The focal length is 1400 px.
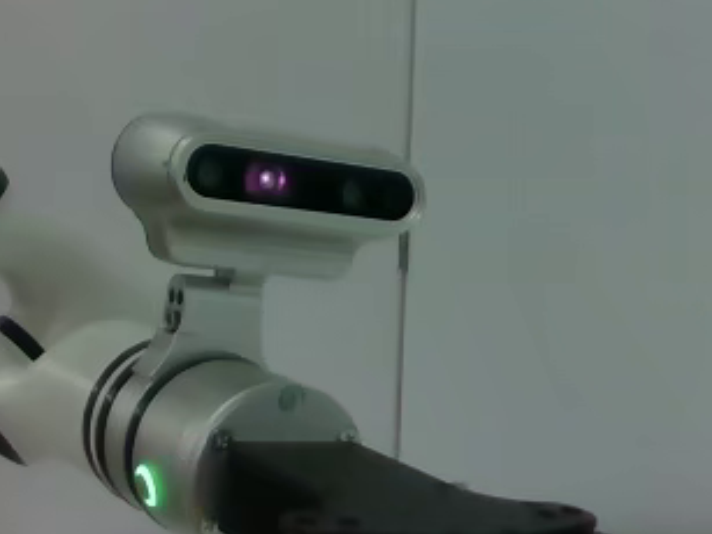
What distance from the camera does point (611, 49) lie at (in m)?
0.75

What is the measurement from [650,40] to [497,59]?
3.38 inches

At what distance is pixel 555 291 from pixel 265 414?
1.248 ft

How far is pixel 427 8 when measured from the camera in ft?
2.41

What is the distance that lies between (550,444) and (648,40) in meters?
0.23

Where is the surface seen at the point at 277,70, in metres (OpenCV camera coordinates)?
(-0.041, -0.102, 0.731)

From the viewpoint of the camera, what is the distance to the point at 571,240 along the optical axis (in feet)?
2.53

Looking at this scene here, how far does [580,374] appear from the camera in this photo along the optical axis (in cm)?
78.6

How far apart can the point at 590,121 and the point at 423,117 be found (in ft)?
0.30

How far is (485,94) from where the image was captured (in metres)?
0.75

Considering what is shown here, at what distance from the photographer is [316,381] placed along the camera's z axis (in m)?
0.77

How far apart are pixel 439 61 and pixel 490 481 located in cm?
23.7

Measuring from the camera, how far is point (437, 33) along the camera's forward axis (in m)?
0.74

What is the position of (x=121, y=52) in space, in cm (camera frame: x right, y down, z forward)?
(-11.8, -10.8, 71.8)

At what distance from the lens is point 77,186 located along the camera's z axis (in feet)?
2.38

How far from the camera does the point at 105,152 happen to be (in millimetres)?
727

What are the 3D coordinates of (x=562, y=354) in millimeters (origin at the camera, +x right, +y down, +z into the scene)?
(116, 49, 782)

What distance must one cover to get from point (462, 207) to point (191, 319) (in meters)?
0.33
